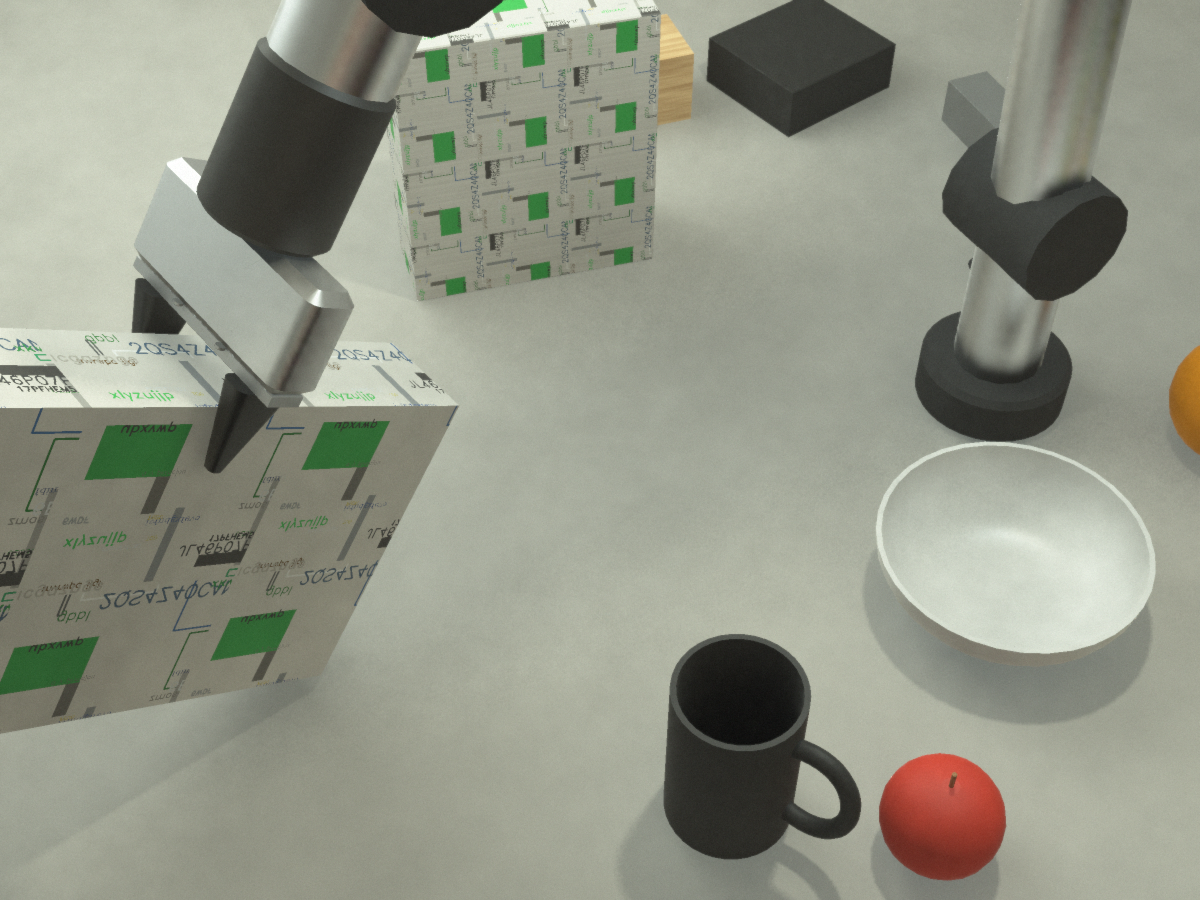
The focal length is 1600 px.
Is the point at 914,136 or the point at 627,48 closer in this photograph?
the point at 627,48

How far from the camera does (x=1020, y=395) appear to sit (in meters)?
0.978

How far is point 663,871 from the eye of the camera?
0.797 metres

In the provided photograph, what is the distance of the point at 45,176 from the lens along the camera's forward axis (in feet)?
3.881

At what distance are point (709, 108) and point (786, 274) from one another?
20.2 centimetres

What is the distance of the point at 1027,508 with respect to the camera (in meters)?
0.942

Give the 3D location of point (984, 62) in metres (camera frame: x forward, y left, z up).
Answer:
(1.288, -0.309, 0.311)

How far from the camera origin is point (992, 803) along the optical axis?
767 mm

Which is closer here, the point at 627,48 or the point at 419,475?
the point at 419,475

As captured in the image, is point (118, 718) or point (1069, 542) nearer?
point (118, 718)

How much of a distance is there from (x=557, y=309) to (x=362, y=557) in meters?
0.315

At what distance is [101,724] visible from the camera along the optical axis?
33.70 inches

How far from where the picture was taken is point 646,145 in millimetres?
1047

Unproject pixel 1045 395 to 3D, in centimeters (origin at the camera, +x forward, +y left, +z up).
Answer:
(97.9, -27.2, 3.3)

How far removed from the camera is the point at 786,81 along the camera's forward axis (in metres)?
1.198

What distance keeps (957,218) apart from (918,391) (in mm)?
131

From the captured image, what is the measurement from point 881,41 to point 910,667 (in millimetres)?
561
